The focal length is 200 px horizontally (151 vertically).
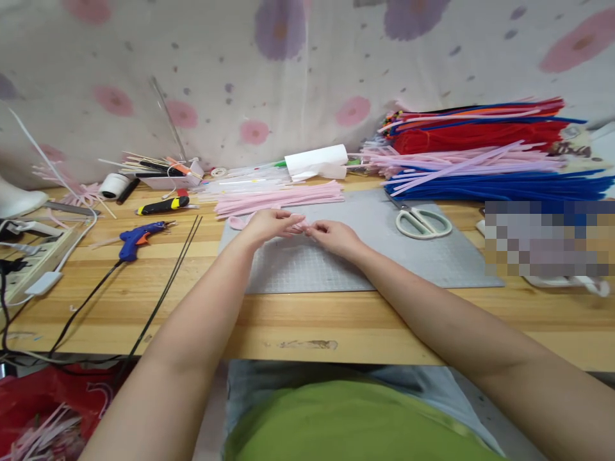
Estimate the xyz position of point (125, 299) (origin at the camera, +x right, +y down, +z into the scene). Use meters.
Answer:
(-0.327, 0.167, 0.315)

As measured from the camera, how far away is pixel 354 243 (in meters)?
0.315

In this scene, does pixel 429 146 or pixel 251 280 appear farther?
pixel 429 146

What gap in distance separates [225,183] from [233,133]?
16.6cm

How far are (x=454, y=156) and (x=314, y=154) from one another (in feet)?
0.955

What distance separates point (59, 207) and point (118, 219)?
0.252 metres

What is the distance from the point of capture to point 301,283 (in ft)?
1.126

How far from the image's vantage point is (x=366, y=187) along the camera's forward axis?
20.90 inches

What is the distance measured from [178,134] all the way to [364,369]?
0.734 m

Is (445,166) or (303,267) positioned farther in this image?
(445,166)

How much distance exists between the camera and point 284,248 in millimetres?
389

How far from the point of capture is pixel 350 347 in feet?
0.938

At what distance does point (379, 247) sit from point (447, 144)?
0.330 meters

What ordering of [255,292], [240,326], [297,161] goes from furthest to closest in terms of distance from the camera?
1. [297,161]
2. [255,292]
3. [240,326]

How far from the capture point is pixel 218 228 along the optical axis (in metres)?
0.435

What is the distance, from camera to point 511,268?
381mm

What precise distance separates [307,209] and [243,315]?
1.019 feet

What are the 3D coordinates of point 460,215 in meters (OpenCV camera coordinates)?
(0.289, -0.040, 0.453)

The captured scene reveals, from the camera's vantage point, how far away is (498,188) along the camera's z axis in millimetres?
442

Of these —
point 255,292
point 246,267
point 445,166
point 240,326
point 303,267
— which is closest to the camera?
point 246,267

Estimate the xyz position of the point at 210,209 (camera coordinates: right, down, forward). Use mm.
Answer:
(-246, -72, 481)

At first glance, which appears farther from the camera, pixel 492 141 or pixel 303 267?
pixel 492 141

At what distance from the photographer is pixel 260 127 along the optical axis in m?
0.488
